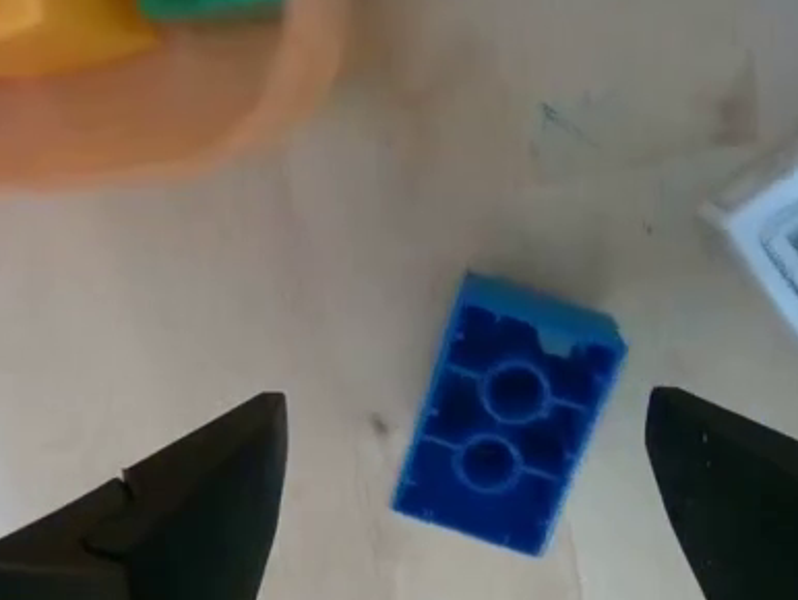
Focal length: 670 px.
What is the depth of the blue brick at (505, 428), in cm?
13.7
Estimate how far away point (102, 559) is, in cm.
5.8
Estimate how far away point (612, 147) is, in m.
0.131
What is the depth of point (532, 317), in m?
0.129
